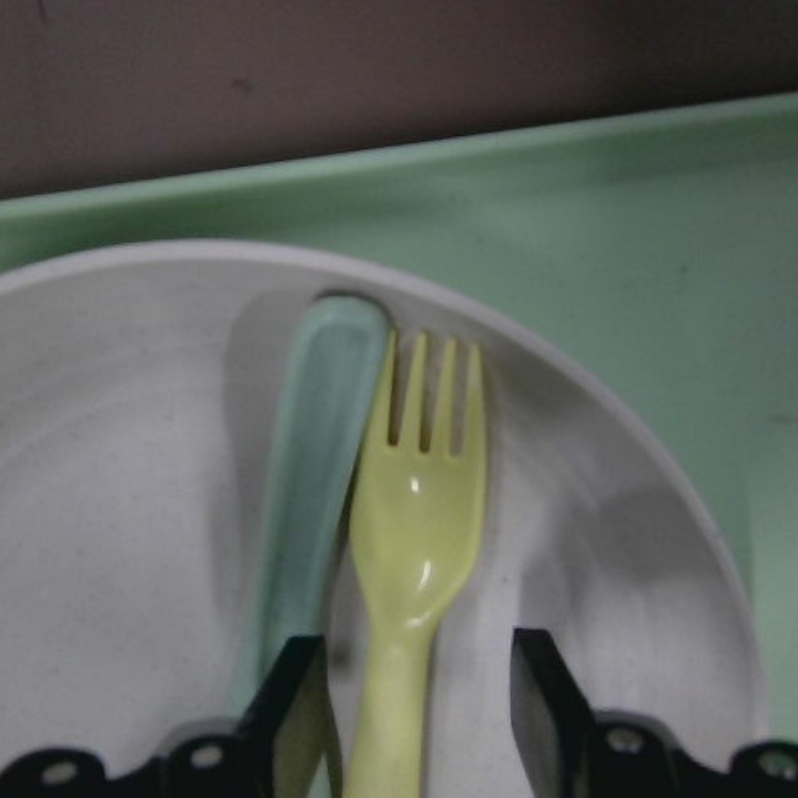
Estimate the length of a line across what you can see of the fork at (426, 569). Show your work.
True span ~ 2.1 cm
Endpoints: (355, 562), (469, 574)
Span in pixels = sqrt((469 - 355)**2 + (574 - 562)**2) = 115 px
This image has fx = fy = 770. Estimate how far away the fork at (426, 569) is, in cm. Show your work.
Distance = focal length * true span / span in pixels = 770 * 2.1 / 115 = 14.1 cm
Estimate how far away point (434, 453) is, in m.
0.140
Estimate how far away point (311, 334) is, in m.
0.133
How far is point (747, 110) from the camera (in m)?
0.141
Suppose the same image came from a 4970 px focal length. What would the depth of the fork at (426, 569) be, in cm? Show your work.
Distance = focal length * true span / span in pixels = 4970 * 2.1 / 115 = 90.8 cm
